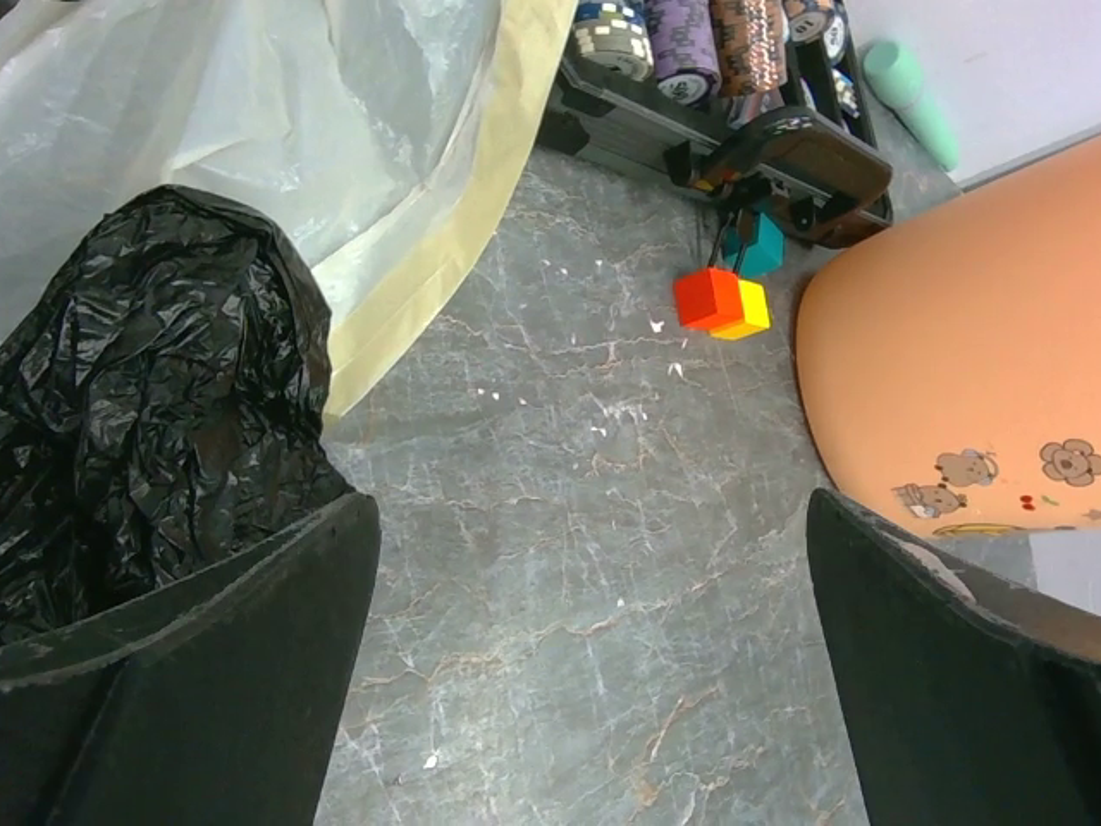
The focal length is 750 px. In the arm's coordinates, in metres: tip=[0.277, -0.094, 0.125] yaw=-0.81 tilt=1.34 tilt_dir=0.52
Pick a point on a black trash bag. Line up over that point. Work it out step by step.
Black trash bag: at (83, 472)
Spot straight below the gripper: (323, 573)
Offset right in the image ≈ -0.074 m
Offset up in the image ≈ 0.010 m
Image right, in the arm's axes = (cos(yaw), sin(yaw)) = (cos(-0.81), sin(-0.81)) = (0.689, -0.724)
Image up, in the arm's axes = (-sin(yaw), cos(yaw)) = (0.724, 0.689)
Move = offset right · image right + offset up · image up = -0.074 · (0.689, -0.724) + 0.010 · (0.724, 0.689) = (-0.044, 0.060) m
Goal = tip + move = (0.277, -0.094) + (-0.044, 0.060) = (0.233, -0.034) m
Distance to move = √((-0.044)² + 0.060²) = 0.074 m
Already lined up (within 0.02 m)? 0.074 ≥ 0.02, so no
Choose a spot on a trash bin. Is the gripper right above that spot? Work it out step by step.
Trash bin: at (1060, 348)
Spot straight below the gripper: (323, 573)
Offset right in the image ≈ 0.290 m
Offset up in the image ≈ 0.120 m
Image right, in the arm's axes = (cos(yaw), sin(yaw)) = (cos(-0.81), sin(-0.81)) = (0.689, -0.724)
Image up, in the arm's axes = (-sin(yaw), cos(yaw)) = (0.724, 0.689)
Move = offset right · image right + offset up · image up = 0.290 · (0.689, -0.724) + 0.120 · (0.724, 0.689) = (0.287, -0.127) m
Goal = tip + move = (0.277, -0.094) + (0.287, -0.127) = (0.564, -0.221) m
Distance to move = √(0.287² + (-0.127)²) = 0.314 m
Lined up (within 0.02 m)? 0.314 ≥ 0.02, so no
